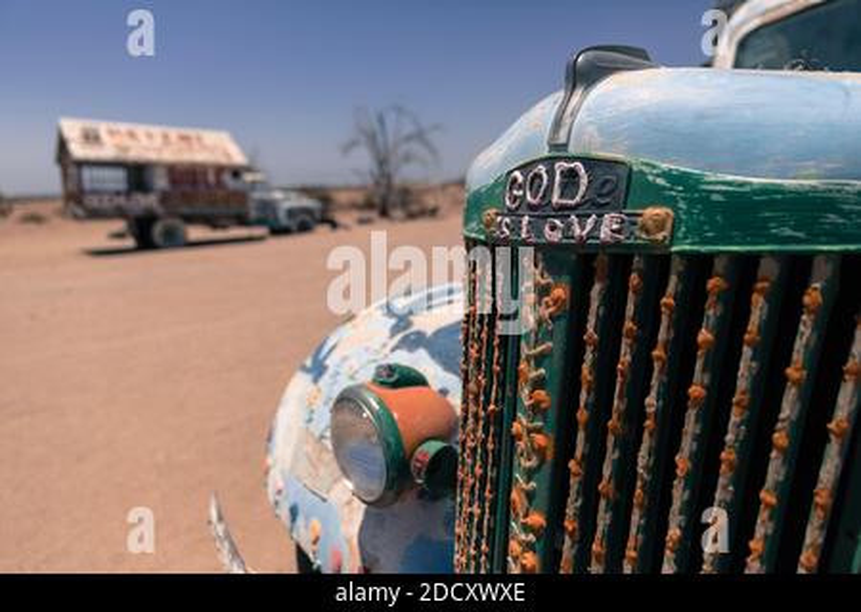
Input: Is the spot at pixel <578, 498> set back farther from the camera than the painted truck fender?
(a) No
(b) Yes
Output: (a) No
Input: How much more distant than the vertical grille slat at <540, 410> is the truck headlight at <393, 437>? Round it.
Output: 0.3 m.
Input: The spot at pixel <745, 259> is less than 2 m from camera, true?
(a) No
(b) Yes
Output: (b) Yes
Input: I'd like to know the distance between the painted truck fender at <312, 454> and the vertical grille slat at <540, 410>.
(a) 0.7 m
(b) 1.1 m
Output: (a) 0.7 m
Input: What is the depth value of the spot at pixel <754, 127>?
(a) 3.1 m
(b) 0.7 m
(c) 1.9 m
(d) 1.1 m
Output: (d) 1.1 m
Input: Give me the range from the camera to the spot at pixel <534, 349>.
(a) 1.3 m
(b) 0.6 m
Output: (a) 1.3 m
